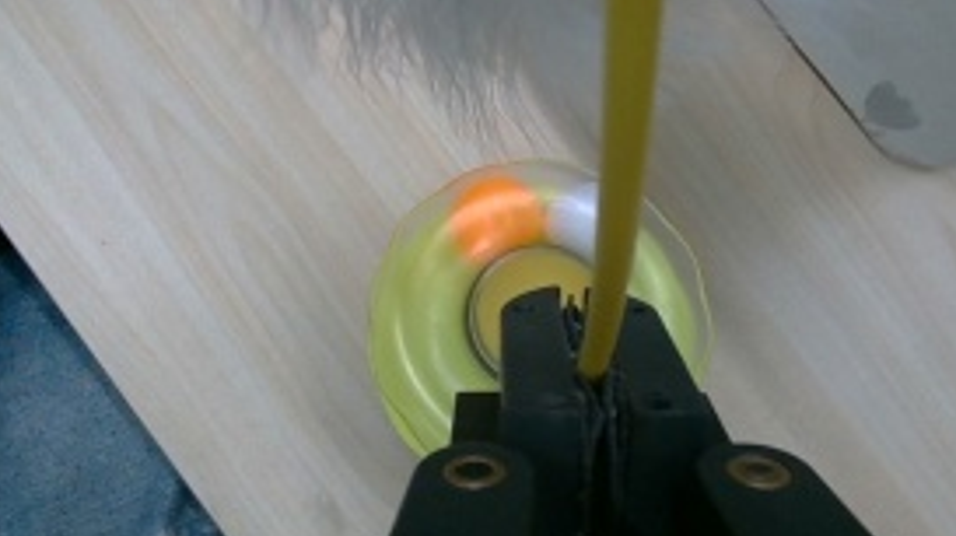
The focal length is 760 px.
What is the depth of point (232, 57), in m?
0.260
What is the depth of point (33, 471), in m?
0.280
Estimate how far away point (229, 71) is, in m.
0.260
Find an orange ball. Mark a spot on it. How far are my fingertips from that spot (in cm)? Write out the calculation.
Where the fingertips would meet: at (566, 363), depth ~ 11.2 cm
Orange ball: at (499, 215), depth ~ 17.2 cm
Ahead = object depth - fingertip depth = 17.2 - 11.2 = 6.0 cm
Right of the fingertips ~ -1.0 cm
Down from the fingertips ~ -2.9 cm
Total distance = sqrt(ahead**2 + right**2 + down**2) = sqrt(6.0**2 + (-1.0)**2 + (-2.9)**2) = 6.7 cm
